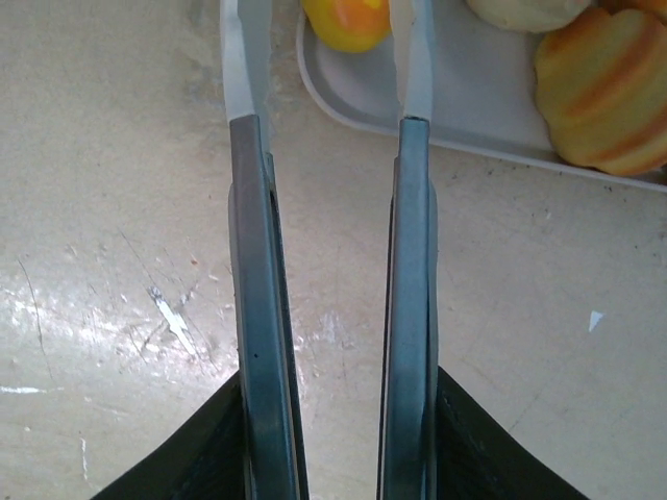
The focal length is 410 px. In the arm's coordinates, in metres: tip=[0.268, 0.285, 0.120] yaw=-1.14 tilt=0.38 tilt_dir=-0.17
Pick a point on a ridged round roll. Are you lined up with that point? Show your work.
Ridged round roll: at (600, 67)
Spot straight below the gripper: (292, 275)
Offset right in the picture ≈ 0.133 m
Offset up in the picture ≈ 0.094 m
Picture right, in the arm's axes = (cos(yaw), sin(yaw)) = (cos(-1.14), sin(-1.14)) = (0.418, -0.909)
Picture up, in the arm's axes = (-sin(yaw), cos(yaw)) = (0.909, 0.418)
Move = offset right * picture right + offset up * picture up = 0.133 * (0.418, -0.909) + 0.094 * (0.909, 0.418) = (0.141, -0.082) m
Target = tip + move = (0.268, 0.285) + (0.141, -0.082) = (0.409, 0.203) m
Length of the move = sqrt(0.141^2 + (-0.082)^2) = 0.163 m
Lined up (within 0.02 m)? 0.163 >= 0.02, so no
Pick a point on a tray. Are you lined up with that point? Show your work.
Tray: at (485, 114)
Spot straight below the gripper: (292, 275)
Offset right in the picture ≈ 0.101 m
Offset up in the picture ≈ 0.078 m
Picture right, in the arm's axes = (cos(yaw), sin(yaw)) = (cos(-1.14), sin(-1.14)) = (0.418, -0.909)
Picture up, in the arm's axes = (-sin(yaw), cos(yaw)) = (0.909, 0.418)
Move = offset right * picture right + offset up * picture up = 0.101 * (0.418, -0.909) + 0.078 * (0.909, 0.418) = (0.113, -0.059) m
Target = tip + move = (0.268, 0.285) + (0.113, -0.059) = (0.381, 0.226) m
Length of the move = sqrt(0.113^2 + (-0.059)^2) = 0.127 m
Lined up (within 0.02 m)? 0.127 >= 0.02, so no
